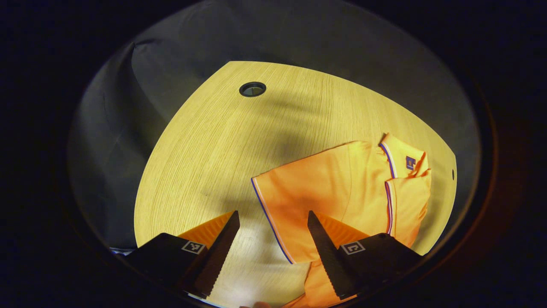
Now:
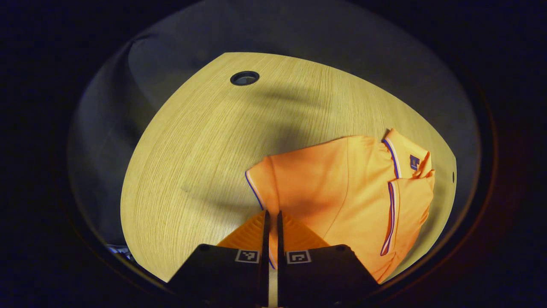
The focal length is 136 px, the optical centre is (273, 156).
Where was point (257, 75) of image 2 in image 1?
[264, 86]
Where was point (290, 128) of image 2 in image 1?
[297, 136]
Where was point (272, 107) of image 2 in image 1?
[280, 117]
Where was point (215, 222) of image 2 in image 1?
hidden
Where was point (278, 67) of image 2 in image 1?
[282, 77]
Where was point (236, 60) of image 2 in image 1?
[242, 70]
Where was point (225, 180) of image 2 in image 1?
[242, 185]
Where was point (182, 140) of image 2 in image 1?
[199, 149]
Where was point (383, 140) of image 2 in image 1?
[379, 144]
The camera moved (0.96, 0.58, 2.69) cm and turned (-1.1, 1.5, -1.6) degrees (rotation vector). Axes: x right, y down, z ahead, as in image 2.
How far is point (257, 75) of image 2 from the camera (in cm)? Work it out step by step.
In image 1: (264, 86)
Lens distortion: too large to triangulate
Estimated depth ~ 21.2 cm
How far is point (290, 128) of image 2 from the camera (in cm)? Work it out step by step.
In image 1: (297, 136)
Lens distortion: small
Without the rotation = (297, 136) rotated by (1.1, -1.5, 1.6) degrees = (294, 134)
Disparity in y = 134 - 128 = 6 px, too small to triangulate
Estimated depth ~ 17.9 cm
